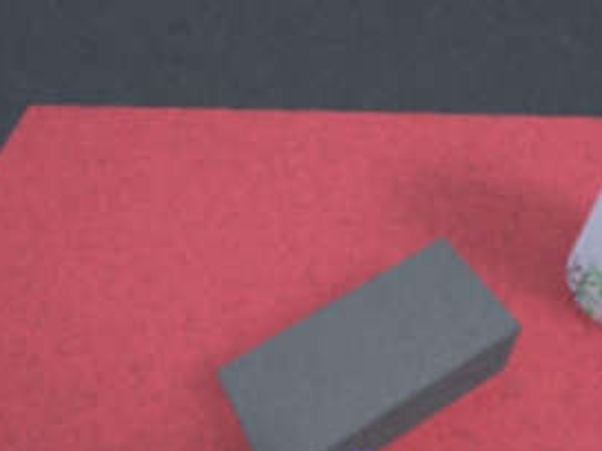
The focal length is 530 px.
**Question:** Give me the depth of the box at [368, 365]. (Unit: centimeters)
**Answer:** 17.5 cm

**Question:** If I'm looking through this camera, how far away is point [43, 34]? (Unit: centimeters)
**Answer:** 177.1 cm

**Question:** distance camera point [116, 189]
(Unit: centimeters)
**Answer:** 30.9 cm

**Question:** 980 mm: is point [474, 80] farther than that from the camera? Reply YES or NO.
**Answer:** YES

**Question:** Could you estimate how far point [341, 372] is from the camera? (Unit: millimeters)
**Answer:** 175 mm

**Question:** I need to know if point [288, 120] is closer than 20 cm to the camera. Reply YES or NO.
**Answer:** NO

